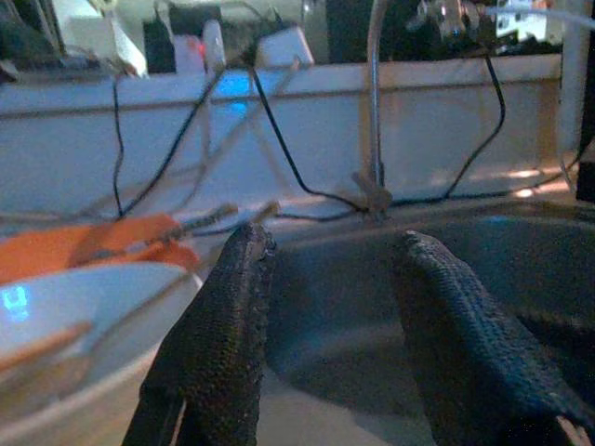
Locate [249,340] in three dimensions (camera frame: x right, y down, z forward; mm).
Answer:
(-9, 21, 66)

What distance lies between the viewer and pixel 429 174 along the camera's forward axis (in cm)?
64.4

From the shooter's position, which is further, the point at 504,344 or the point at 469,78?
the point at 469,78

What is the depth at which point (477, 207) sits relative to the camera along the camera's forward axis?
60.0 centimetres

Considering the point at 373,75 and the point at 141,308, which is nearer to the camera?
the point at 141,308

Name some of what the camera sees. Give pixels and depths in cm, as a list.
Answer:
- white bowl (55, 316): 22.9 cm
- faucet (375, 111): 53.7 cm

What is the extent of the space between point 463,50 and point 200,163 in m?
0.452

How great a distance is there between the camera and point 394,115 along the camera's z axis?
23.72 inches

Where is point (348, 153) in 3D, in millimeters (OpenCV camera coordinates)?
(76, -115, 596)

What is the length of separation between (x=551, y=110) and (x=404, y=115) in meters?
0.287

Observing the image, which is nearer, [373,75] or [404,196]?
[373,75]

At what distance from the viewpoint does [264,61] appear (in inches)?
20.49

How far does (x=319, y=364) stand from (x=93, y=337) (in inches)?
14.00

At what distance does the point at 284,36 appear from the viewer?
0.509 metres

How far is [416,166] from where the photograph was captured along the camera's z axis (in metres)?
0.637

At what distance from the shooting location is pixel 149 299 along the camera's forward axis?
0.231m

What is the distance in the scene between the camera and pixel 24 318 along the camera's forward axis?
0.225 m

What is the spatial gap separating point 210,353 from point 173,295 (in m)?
0.175
